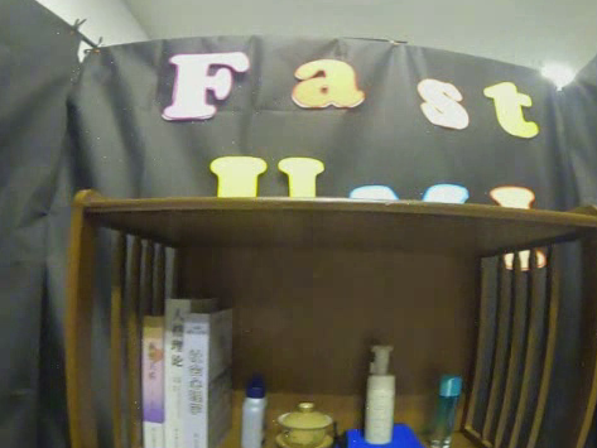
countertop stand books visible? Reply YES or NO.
YES
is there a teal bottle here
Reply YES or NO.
YES
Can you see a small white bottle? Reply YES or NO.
YES
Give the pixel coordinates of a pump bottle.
[379, 396]
